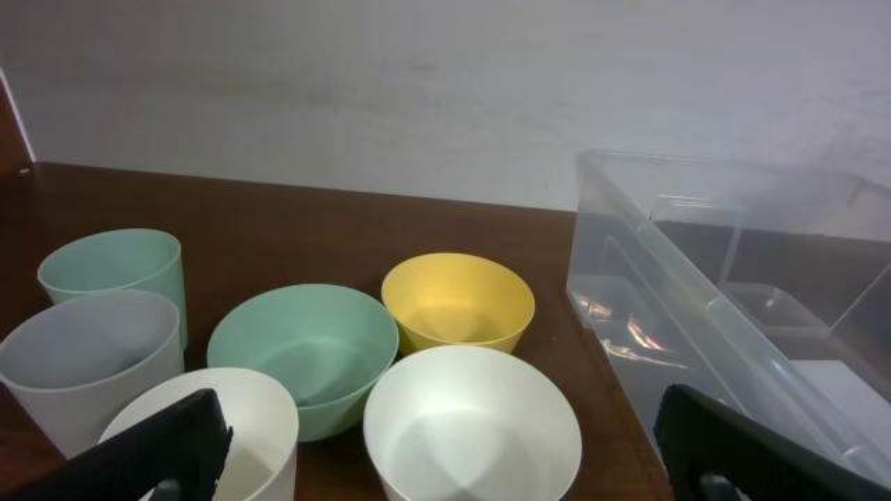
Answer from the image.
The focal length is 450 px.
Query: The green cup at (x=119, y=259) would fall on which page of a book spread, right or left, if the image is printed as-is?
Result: left
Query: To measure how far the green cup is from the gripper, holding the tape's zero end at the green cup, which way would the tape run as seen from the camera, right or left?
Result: right
